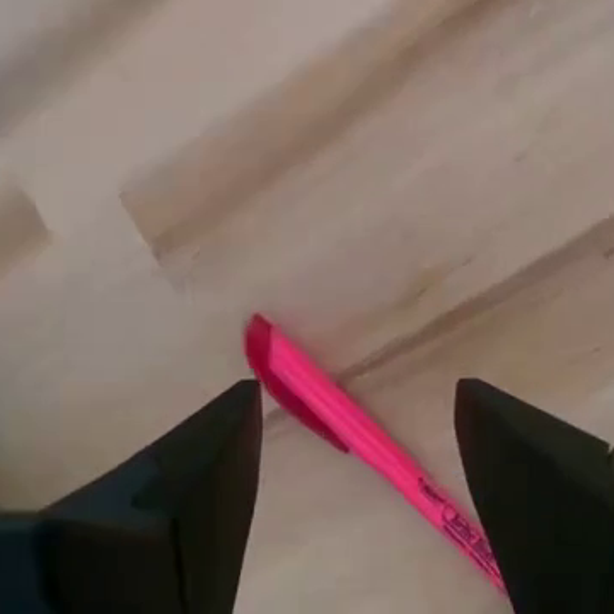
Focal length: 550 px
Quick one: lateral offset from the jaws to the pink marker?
1.3 cm to the left
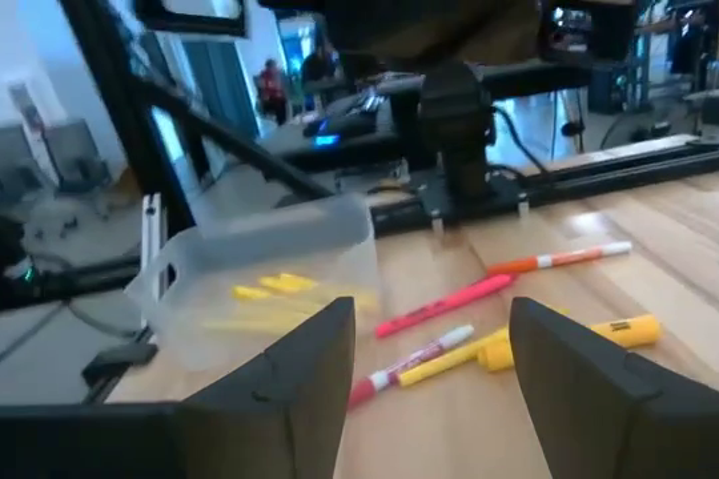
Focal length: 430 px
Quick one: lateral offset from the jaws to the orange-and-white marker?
10.9 cm to the right
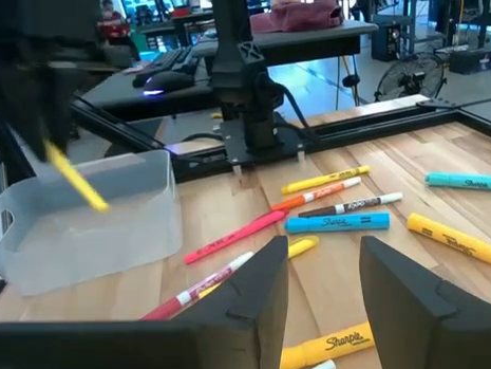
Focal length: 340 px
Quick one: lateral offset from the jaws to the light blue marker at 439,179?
18.0 cm to the right
